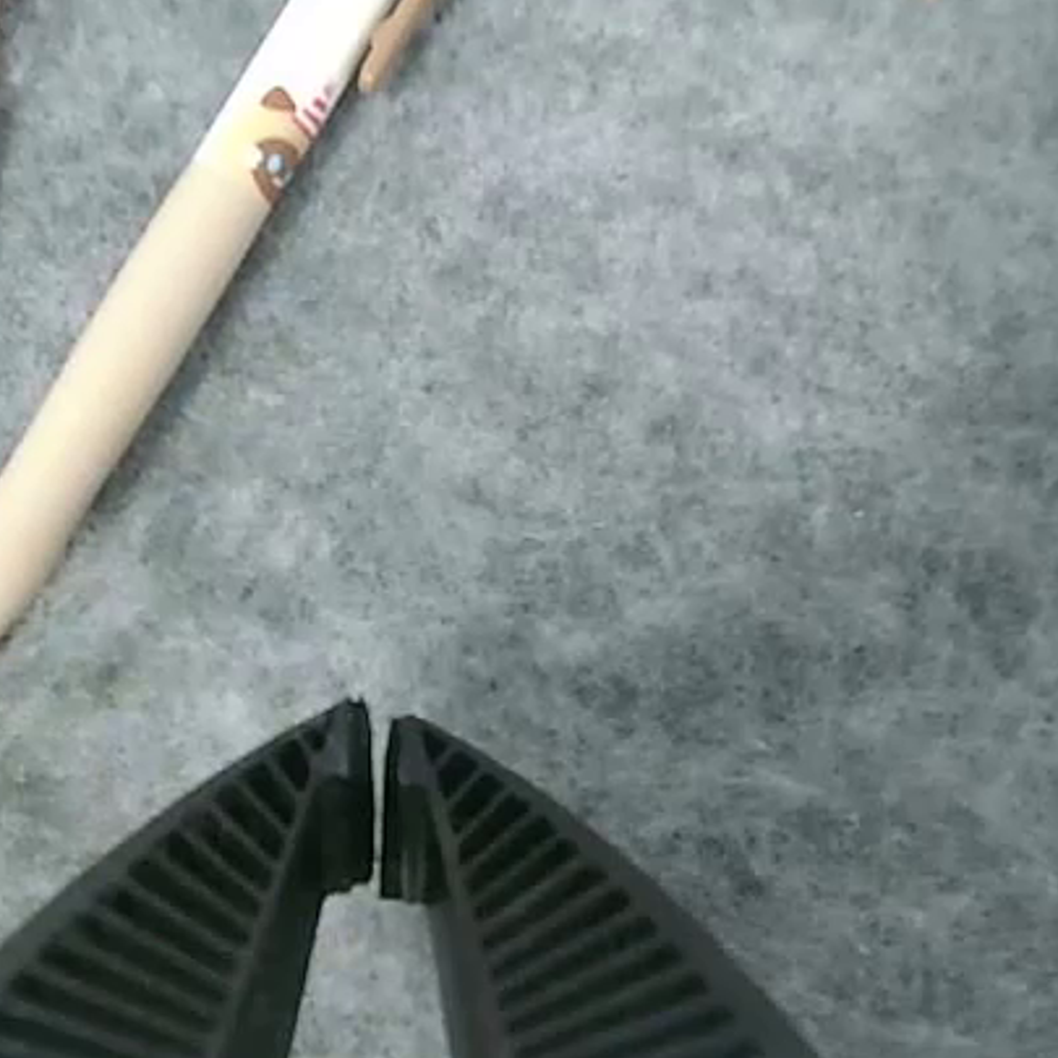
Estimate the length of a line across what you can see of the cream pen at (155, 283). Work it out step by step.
Physical span ≈ 1.2 cm
Edge pixels: (122, 263), (209, 317)
Span in the image = sqrt((209 - 122)^2 + (317 - 263)^2) = 102 px
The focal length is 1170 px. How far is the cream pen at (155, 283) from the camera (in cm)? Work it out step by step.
Depth = focal length * physical span / span in the image = 1170 * 1.2 / 102 = 13.8 cm
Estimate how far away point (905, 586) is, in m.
0.143
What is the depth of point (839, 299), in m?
0.143
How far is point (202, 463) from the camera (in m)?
0.151
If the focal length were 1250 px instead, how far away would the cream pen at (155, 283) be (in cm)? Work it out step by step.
Depth = focal length * physical span / span in the image = 1250 * 1.2 / 102 = 14.7 cm
